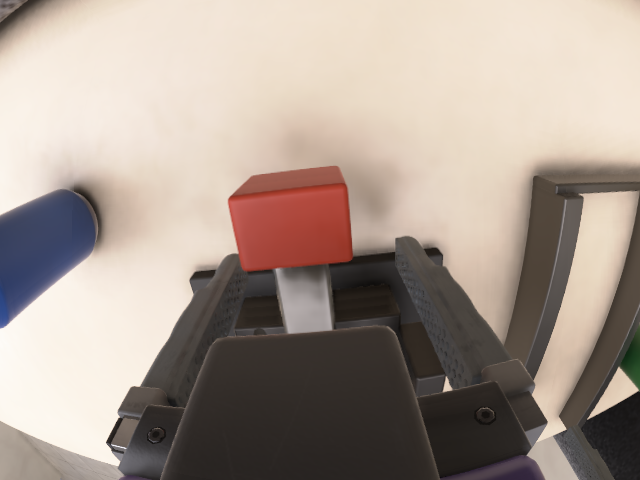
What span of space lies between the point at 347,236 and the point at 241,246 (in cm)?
3.6

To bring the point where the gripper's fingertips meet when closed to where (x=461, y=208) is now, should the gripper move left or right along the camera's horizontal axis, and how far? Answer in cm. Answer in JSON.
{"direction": "right", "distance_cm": 9.4}

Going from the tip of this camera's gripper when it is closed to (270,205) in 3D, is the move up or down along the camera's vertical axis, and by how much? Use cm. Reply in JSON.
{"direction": "up", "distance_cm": 2.1}

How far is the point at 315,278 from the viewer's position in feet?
0.40

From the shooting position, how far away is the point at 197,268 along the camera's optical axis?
0.689 ft

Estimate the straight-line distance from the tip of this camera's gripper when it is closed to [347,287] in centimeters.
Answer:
4.2

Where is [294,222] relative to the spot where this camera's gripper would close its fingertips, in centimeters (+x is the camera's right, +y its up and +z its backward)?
(-0.8, 1.6, 6.5)

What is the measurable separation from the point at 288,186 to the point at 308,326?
61 millimetres

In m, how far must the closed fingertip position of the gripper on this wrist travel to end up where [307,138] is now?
0.07

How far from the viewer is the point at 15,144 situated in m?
0.17

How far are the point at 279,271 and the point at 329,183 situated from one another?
40 mm

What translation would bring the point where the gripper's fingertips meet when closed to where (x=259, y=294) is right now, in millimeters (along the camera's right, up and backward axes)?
(-40, -25, -34)

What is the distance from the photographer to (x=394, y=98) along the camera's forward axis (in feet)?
0.56

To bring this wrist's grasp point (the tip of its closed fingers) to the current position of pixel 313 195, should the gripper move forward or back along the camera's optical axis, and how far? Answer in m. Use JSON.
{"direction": "back", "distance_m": 0.069}

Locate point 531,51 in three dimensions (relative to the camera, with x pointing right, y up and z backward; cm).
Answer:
(14.2, 12.7, -15.2)

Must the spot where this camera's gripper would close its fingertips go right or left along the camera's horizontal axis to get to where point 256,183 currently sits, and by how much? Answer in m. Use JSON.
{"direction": "left", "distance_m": 0.024}

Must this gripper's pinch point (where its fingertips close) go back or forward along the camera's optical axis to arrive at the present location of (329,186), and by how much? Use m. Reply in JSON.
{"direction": "back", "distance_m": 0.069}

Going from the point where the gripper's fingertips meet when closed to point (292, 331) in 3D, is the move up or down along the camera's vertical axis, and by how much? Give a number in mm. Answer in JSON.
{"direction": "down", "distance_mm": 29}

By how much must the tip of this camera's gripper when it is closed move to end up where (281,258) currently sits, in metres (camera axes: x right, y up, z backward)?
(-0.013, 0.004, 0.061)

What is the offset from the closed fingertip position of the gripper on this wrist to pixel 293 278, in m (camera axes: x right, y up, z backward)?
(-0.010, -0.004, 0.047)
